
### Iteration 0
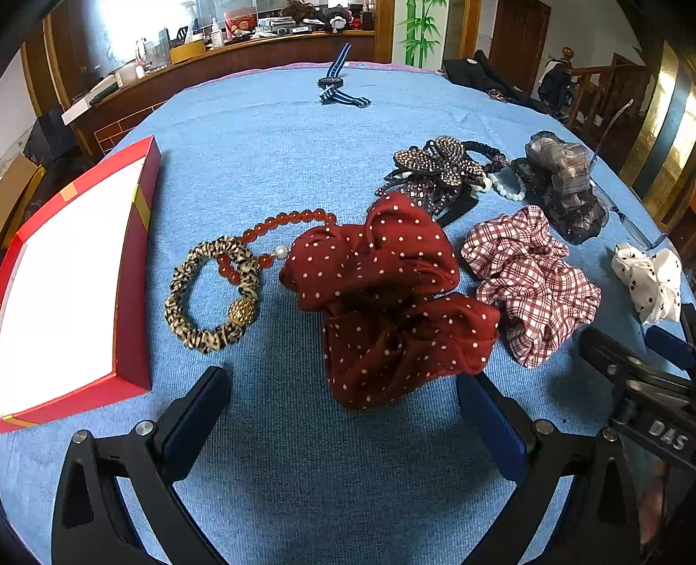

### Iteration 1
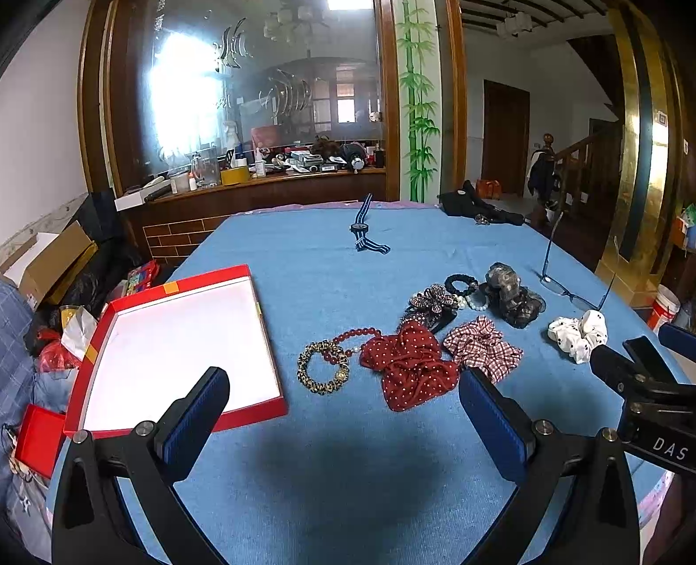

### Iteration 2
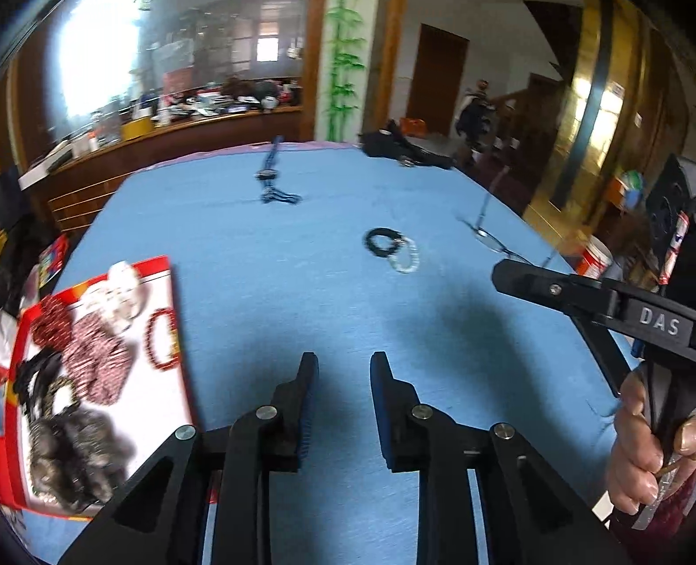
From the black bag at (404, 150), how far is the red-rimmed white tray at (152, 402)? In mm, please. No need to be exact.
Around 729mm.
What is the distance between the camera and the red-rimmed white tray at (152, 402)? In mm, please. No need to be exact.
Around 174mm.
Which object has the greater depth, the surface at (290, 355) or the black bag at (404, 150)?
The black bag at (404, 150).
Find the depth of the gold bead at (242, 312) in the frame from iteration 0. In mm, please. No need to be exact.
Around 120mm.
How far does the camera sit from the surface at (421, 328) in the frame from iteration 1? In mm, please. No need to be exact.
Around 261mm.
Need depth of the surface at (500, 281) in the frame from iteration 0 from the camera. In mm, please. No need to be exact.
Around 111mm.
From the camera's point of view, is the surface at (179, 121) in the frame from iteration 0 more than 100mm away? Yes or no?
Yes.
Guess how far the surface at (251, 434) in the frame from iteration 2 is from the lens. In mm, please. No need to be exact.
Around 66mm.
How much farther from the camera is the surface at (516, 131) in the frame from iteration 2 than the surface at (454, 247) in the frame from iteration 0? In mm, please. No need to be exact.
2235mm.
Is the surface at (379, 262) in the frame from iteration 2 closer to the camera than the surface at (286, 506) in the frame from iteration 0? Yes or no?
No.
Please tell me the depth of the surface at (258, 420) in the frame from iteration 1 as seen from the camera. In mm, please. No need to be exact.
Around 217mm.
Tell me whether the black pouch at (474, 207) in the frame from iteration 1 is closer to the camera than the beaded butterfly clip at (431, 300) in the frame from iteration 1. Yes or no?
No.
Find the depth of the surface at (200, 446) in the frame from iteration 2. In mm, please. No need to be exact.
Around 62mm.
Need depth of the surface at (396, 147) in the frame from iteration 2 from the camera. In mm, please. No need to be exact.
Around 646mm.
